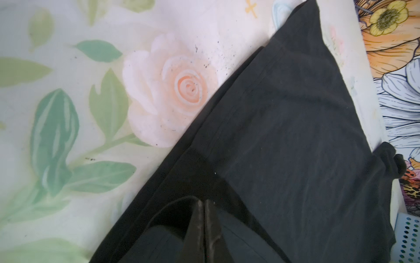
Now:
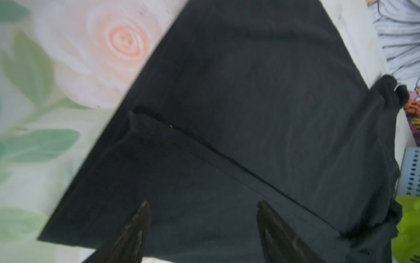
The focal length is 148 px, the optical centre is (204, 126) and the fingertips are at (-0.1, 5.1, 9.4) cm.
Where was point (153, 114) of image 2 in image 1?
[201, 158]
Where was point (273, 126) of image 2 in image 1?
[294, 179]
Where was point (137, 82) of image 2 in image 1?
[193, 126]
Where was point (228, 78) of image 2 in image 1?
[264, 132]
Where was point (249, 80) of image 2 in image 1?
[280, 135]
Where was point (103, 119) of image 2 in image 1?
[158, 157]
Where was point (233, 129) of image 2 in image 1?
[262, 180]
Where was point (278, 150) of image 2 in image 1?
[296, 203]
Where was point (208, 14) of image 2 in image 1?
[259, 77]
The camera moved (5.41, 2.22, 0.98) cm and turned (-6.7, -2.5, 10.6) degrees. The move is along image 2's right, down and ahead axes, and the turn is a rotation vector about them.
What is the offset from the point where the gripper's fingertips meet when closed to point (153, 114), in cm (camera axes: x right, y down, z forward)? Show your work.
Same point in image 1: (201, 158)
Lens distortion: small
Without the rotation = (201, 158) rotated by (6.7, 2.5, -10.6) degrees = (212, 140)
Shift in x = 212 - 153 = 59 px
Pixels from centre = 212 - 204 = 8 px
Depth = (focal length * move right - pixels from centre * move ahead) / shift = (148 * 5.41 - 8 * 0.98) / 59 = (800.68 - 7.84) / 59 = 792.84 / 59 = 13.4 cm
Right of the camera = (x - centre x) * depth / focal length = (153 - 204) * 13.4 / 148 = -4.6 cm
Down from the camera = (y - centre y) * depth / focal length = (114 - 126) * 13.4 / 148 = -1.1 cm
Offset = (right, down, depth) - fingertips = (-4.6, -1.1, 13.4) - (-0.1, 5.1, 9.4) = (-4.5, -6.2, 4.0) cm
Is that point where the fingertips would close? no
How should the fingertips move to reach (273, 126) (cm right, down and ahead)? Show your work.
Same point in image 1: (294, 179)
Lens distortion: small
Without the rotation = (294, 179) rotated by (6.7, 2.5, -10.6) degrees = (307, 144)
Shift in x = 307 - 273 = 34 px
Pixels from centre = 307 - 204 = 103 px
Depth = (focal length * move right - pixels from centre * move ahead) / shift = (148 * 5.41 - 103 * 0.98) / 34 = (800.68 - 100.94) / 34 = 699.74 / 34 = 20.6 cm
Right of the camera = (x - centre x) * depth / focal length = (273 - 204) * 20.6 / 148 = 9.6 cm
Down from the camera = (y - centre y) * depth / focal length = (126 - 126) * 20.6 / 148 = 0.0 cm
Offset = (right, down, depth) - fingertips = (9.6, 0.0, 20.6) - (-0.1, 5.1, 9.4) = (9.7, -5.1, 11.2) cm
Is that point where the fingertips would close? no
